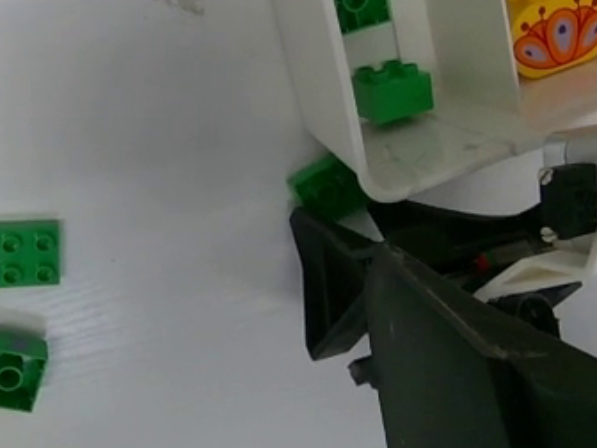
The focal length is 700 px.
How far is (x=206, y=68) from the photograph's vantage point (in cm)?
34.5

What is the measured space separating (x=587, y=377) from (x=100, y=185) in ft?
0.96

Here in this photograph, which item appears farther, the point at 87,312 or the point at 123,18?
the point at 87,312

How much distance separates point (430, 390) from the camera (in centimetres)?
10.8

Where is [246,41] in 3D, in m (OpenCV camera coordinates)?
(-0.027, -0.092, 0.349)

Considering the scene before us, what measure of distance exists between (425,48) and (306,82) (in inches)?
3.27

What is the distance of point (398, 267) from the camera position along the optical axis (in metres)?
0.13

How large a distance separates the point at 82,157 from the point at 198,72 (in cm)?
7.2

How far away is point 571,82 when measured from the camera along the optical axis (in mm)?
364

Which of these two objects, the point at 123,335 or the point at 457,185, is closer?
the point at 123,335

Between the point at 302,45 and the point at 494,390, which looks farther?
the point at 302,45

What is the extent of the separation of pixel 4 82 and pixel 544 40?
0.885ft

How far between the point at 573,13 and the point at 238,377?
26.4cm

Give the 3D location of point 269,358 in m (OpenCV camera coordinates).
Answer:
(-0.018, 0.077, 0.410)

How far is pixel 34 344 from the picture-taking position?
1.129 feet

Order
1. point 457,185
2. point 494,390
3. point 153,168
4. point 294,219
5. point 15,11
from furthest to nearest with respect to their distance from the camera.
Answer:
point 457,185
point 294,219
point 153,168
point 15,11
point 494,390

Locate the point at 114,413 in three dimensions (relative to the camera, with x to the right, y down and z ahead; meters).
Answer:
(-0.103, 0.105, 0.385)

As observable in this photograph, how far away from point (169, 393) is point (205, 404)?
0.076 feet

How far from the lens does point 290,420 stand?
1.409 ft

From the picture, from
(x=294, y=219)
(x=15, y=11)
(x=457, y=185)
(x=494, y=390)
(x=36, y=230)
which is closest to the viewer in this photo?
(x=494, y=390)

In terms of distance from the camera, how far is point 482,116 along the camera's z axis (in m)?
0.35

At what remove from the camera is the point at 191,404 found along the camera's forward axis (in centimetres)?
40.1

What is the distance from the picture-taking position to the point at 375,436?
1.499 ft
